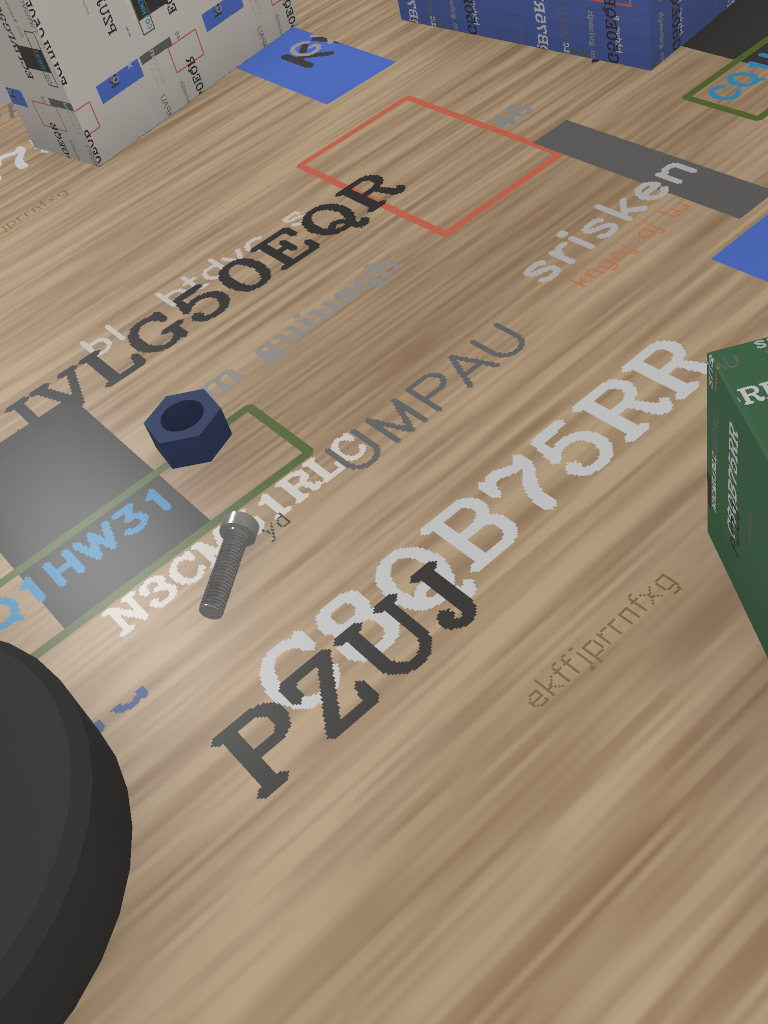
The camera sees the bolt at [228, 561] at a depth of 13.9 in.
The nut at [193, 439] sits 15.5 in from the camera.
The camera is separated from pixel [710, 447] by 11.9 in.
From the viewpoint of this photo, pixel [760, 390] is 10.5 in away.
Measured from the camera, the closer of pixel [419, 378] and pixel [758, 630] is pixel [758, 630].
